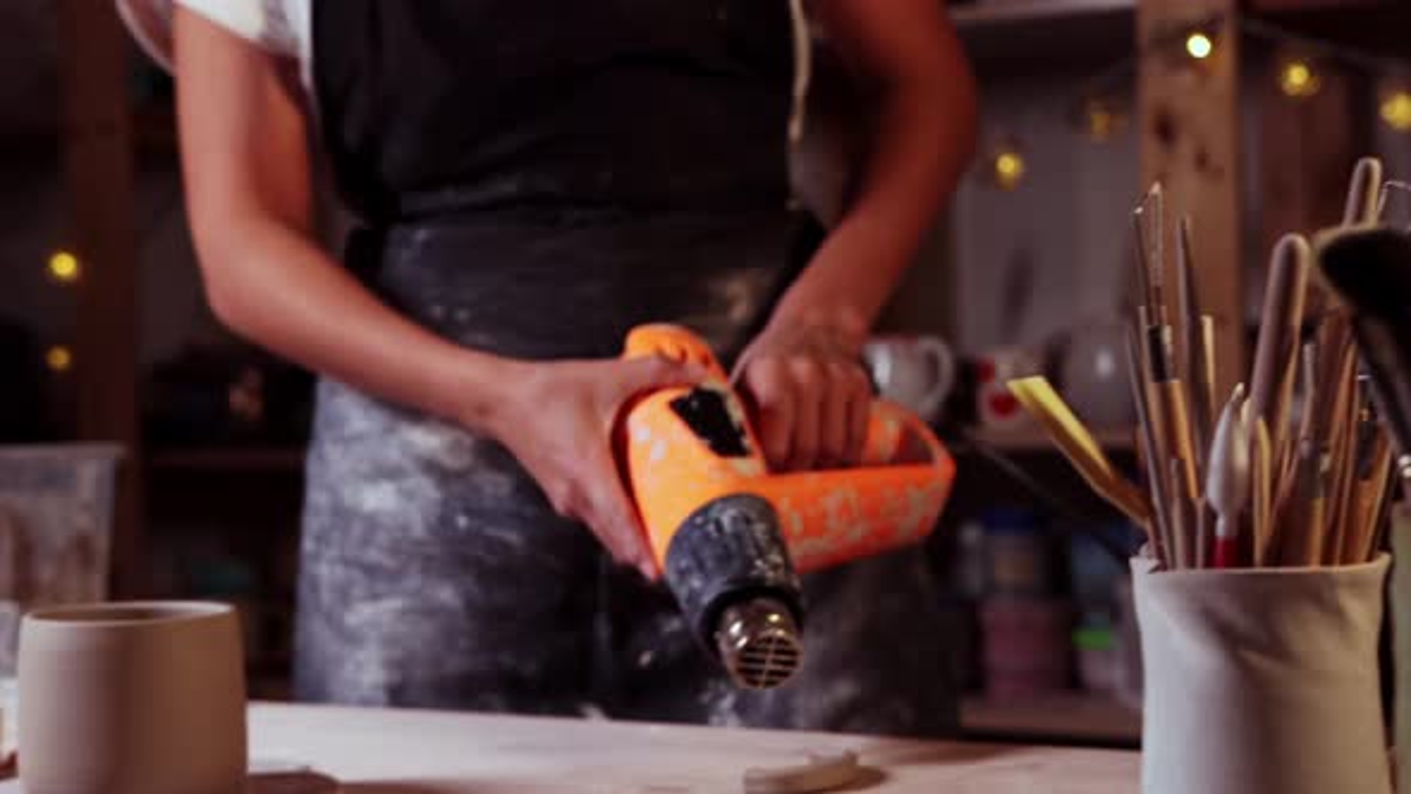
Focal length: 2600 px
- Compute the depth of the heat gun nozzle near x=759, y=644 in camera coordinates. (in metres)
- It's roughly 1.39m from the lens.
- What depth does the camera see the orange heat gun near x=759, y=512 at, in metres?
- It's roughly 1.49m from the lens.
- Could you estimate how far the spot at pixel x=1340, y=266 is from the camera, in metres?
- It's 1.10m away.
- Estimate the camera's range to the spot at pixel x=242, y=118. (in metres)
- 1.91m or so.
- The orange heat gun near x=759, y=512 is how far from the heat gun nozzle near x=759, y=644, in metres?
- Roughly 0.12m in a straight line.
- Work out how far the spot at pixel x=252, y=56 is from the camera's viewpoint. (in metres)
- Approximately 1.92m.
